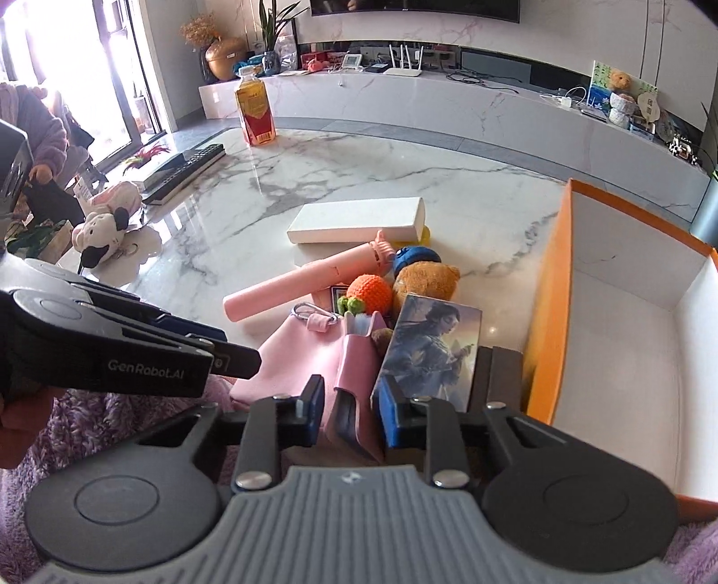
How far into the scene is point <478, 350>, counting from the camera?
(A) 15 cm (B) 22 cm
B
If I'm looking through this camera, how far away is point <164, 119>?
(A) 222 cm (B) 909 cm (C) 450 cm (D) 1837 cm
A
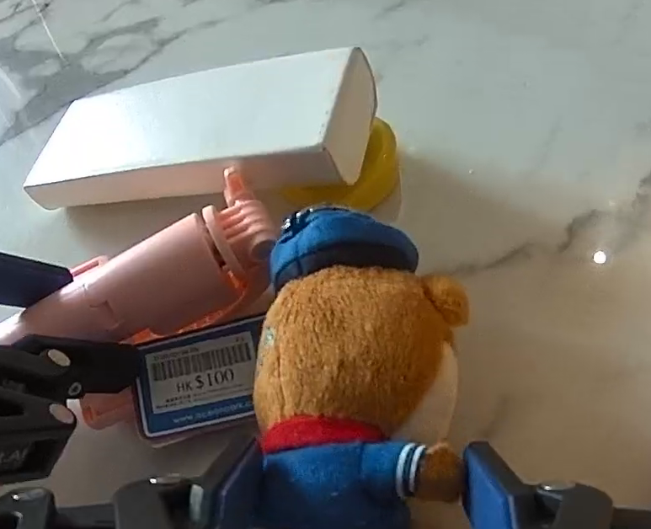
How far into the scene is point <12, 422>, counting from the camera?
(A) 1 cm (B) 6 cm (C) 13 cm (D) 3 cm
C
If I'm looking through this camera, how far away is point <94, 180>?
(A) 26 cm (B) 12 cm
A
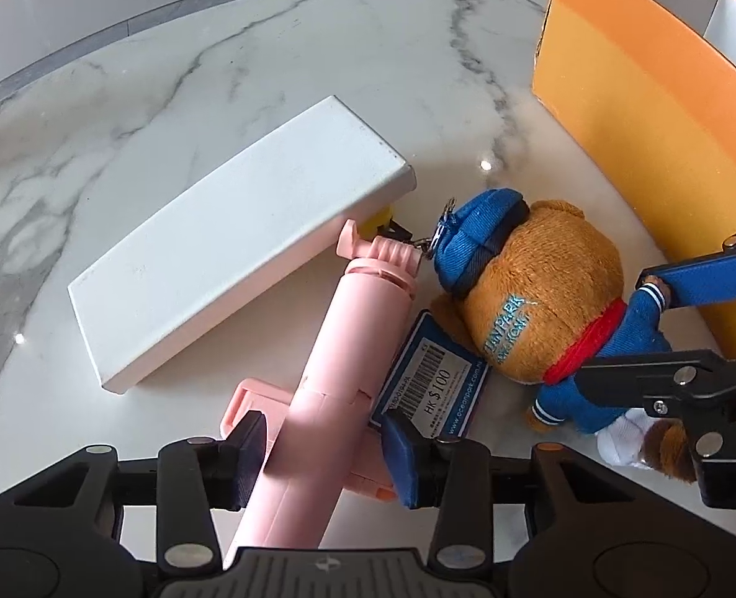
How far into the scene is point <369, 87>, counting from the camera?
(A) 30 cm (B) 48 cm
A
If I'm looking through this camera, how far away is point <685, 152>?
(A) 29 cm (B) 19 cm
B
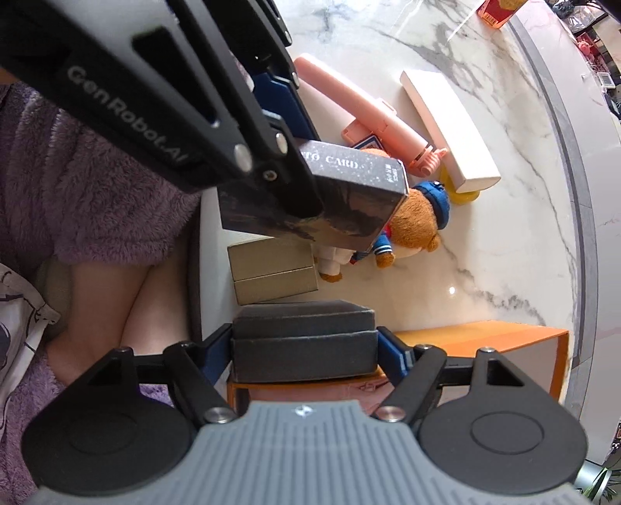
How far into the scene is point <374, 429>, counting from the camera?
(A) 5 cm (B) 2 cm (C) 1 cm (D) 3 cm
A
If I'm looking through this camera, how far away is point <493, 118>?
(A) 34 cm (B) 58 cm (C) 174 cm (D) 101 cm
A
